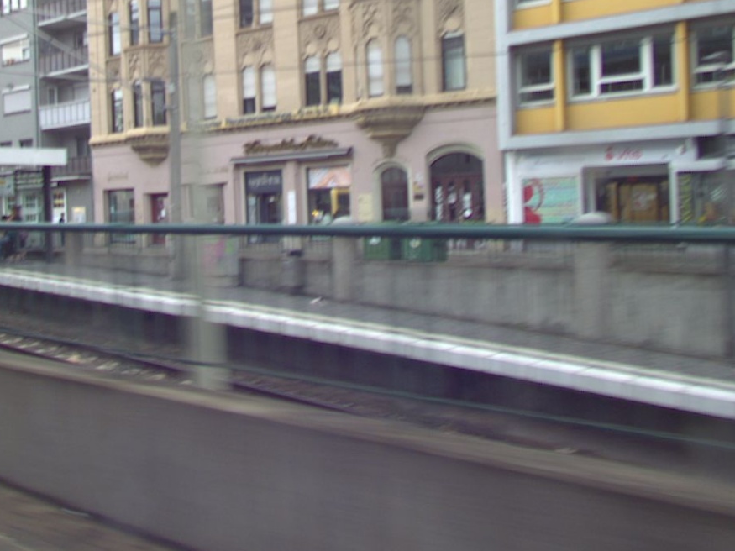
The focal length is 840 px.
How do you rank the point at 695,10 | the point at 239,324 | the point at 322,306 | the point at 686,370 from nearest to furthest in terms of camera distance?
the point at 686,370 → the point at 239,324 → the point at 322,306 → the point at 695,10

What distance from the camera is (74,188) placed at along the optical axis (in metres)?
40.5

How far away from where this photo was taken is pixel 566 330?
1385 centimetres

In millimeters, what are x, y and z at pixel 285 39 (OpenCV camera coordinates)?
(-3294, -9304, 33357)

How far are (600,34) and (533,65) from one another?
3547 mm

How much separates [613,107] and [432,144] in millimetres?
6207

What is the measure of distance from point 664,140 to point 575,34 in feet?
13.6

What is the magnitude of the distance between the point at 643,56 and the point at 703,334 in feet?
54.2

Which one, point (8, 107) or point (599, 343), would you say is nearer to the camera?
point (599, 343)

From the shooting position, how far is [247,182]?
116 feet

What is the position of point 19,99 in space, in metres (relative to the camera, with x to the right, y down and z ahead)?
(-18.70, -9.15, 42.44)

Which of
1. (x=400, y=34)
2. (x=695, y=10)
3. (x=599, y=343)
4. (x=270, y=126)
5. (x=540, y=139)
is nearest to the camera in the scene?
(x=599, y=343)

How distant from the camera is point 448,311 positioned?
592 inches

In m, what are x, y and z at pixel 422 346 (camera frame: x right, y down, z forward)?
(0.75, 0.97, 12.39)

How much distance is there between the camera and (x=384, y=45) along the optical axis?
98.9ft

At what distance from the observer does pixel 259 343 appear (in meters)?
15.2

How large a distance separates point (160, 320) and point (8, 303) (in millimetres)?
5985

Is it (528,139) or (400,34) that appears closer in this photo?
(528,139)

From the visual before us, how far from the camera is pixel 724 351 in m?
12.6

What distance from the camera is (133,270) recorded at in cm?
345

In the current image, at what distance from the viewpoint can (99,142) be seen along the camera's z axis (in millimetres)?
39069

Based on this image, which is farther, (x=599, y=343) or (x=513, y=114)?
(x=513, y=114)

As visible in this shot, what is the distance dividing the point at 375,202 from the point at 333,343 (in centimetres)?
1917
